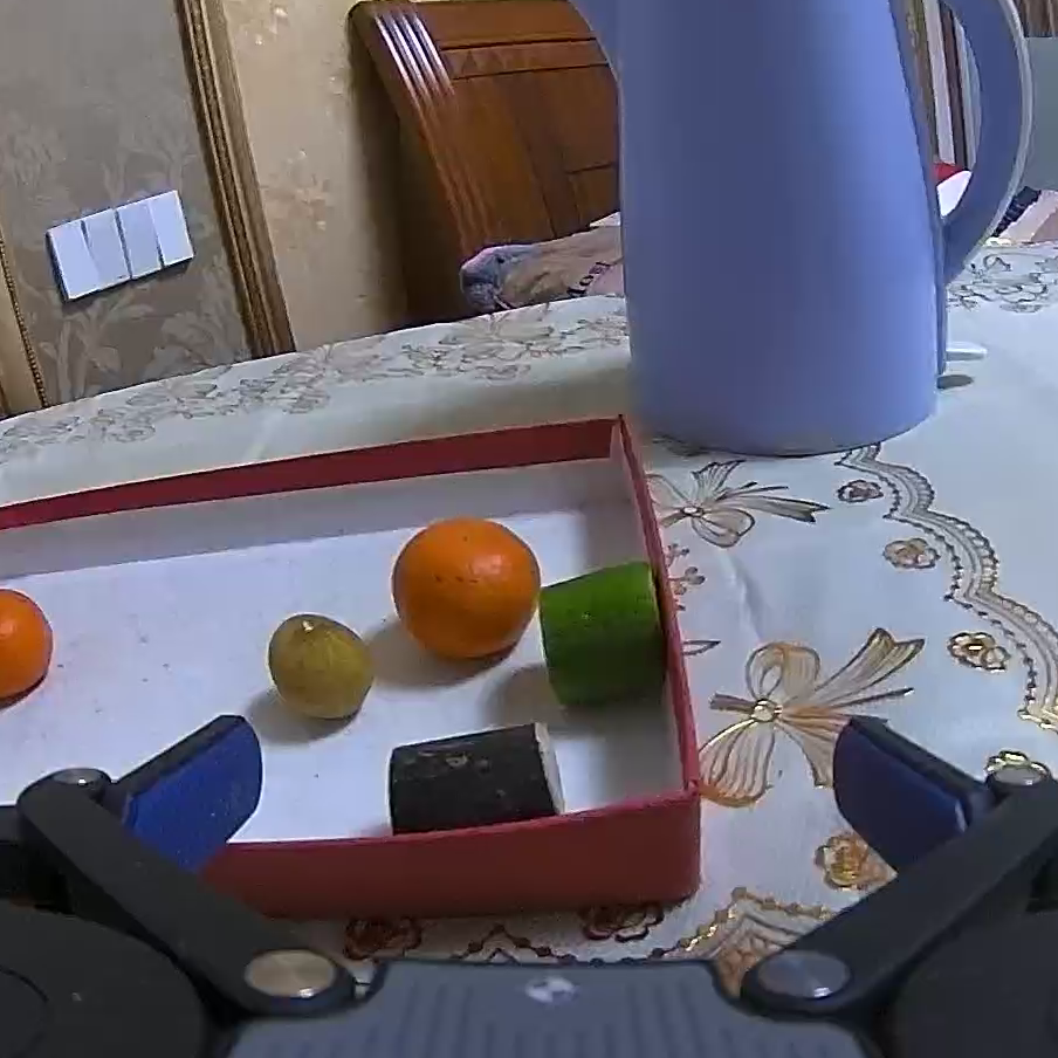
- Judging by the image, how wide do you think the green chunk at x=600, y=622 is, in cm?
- Just about 3.0 centimeters.
